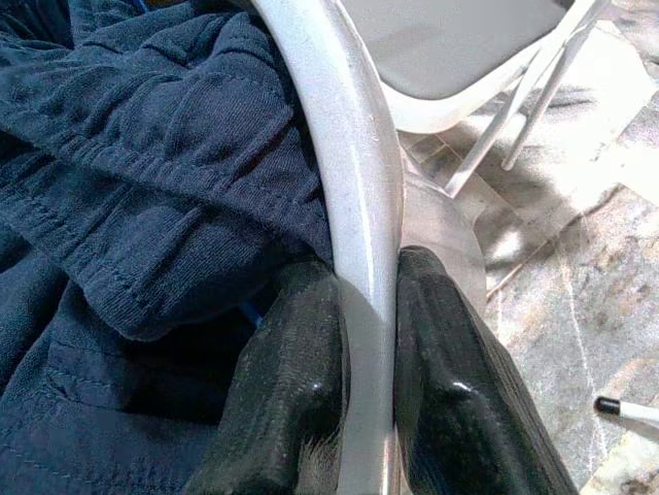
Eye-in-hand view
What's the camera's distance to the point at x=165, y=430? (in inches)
4.0 inches.
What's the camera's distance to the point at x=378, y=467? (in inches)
3.3 inches.
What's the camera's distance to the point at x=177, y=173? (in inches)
3.6 inches.
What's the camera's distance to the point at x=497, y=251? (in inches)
33.3 inches.
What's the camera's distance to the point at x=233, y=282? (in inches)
3.6 inches.
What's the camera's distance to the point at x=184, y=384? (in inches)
4.2 inches.
